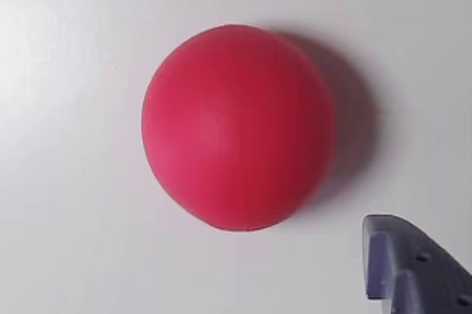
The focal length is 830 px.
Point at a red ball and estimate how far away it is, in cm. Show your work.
Location: (241, 122)
Edge pixels: (183, 42), (296, 211)
Apparent size = sqrt((296 - 183)^2 + (211 - 42)^2) = 203 px
Actual size: about 6.1 cm
Depth = focal length * actual size / apparent size = 830 * 6.1 / 203 = 24.9 cm
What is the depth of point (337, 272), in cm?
28.5
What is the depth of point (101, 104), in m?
0.282
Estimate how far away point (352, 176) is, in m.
0.286
